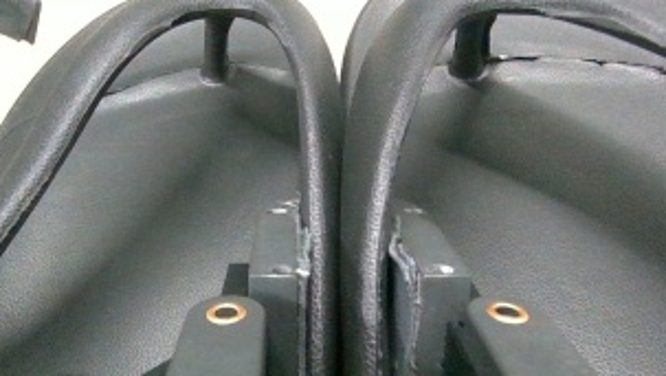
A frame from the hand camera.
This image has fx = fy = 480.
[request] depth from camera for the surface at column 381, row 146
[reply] About 3.6 inches from the camera.
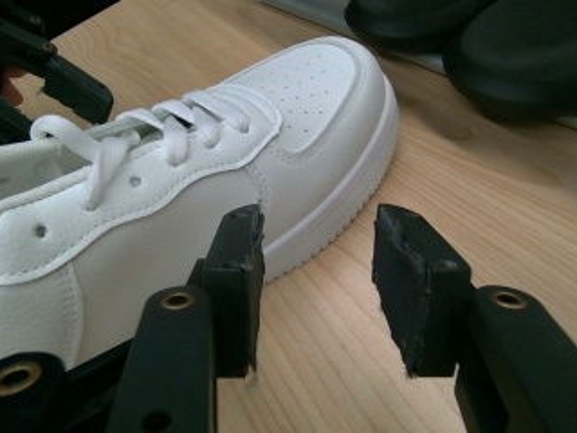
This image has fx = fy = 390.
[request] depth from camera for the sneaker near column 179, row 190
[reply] About 5.3 inches from the camera.
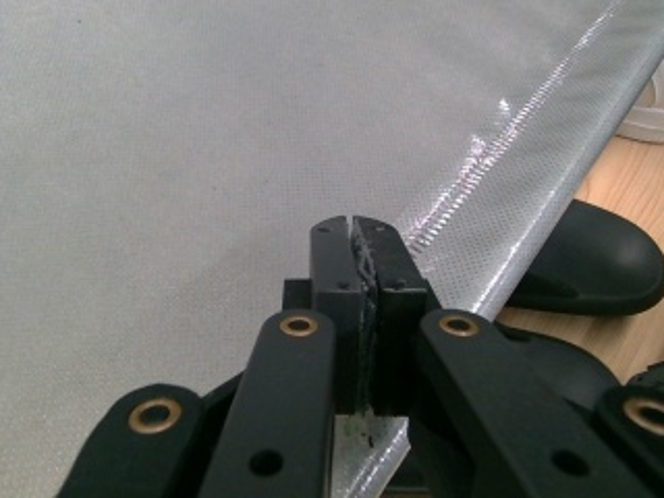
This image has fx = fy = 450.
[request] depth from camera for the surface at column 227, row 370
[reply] About 4.4 inches from the camera.
